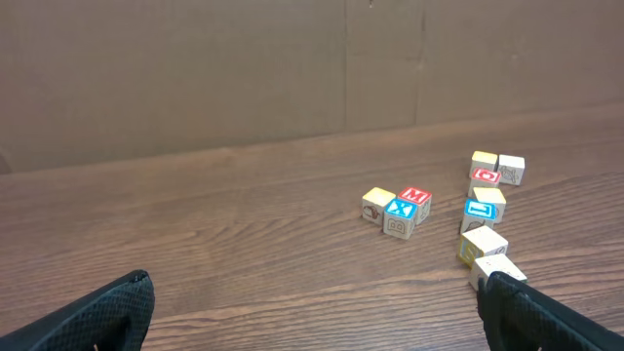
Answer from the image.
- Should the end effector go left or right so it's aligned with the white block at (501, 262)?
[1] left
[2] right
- 2
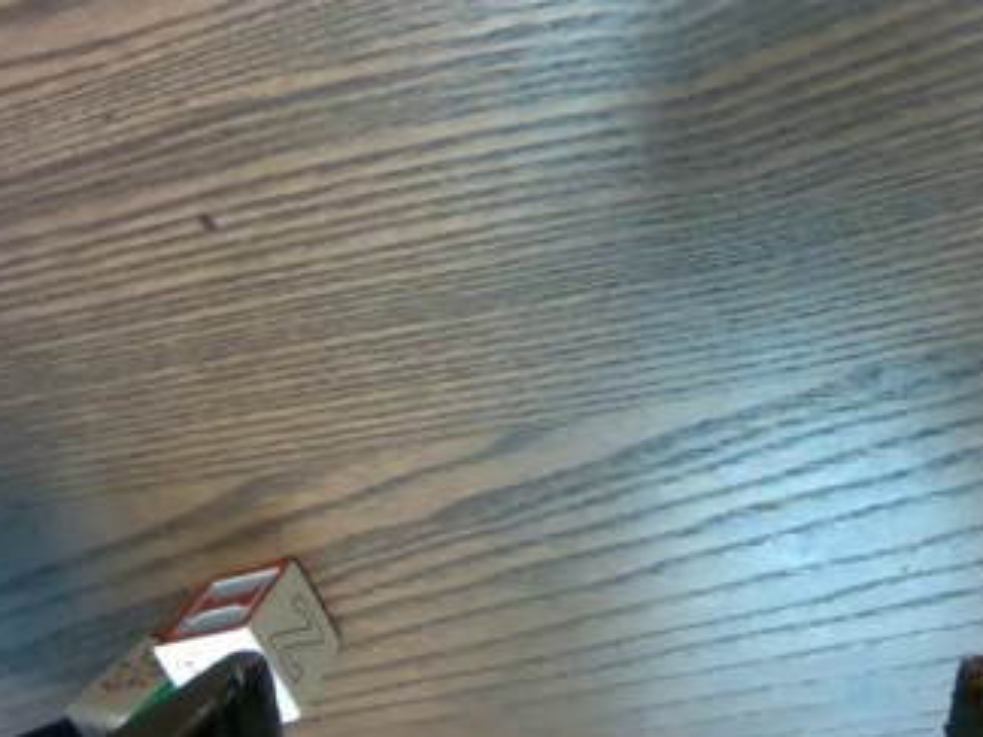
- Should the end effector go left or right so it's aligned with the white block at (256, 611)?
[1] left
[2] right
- 1
